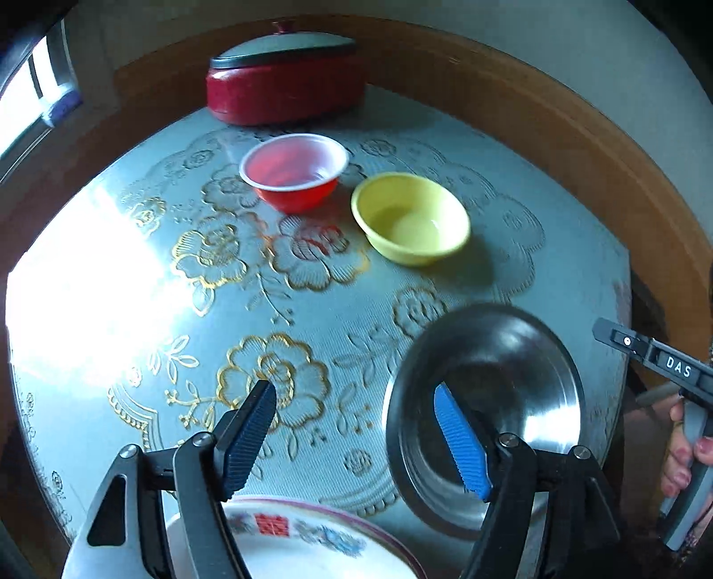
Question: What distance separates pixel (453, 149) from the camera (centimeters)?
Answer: approximately 40.3 centimeters

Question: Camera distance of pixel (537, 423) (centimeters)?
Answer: approximately 19.0 centimeters

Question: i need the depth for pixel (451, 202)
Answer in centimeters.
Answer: approximately 26.7 centimeters

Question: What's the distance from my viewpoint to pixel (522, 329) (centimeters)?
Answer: approximately 19.4 centimeters

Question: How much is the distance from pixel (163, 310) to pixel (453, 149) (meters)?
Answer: approximately 0.496 meters

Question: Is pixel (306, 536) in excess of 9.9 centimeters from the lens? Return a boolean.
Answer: true

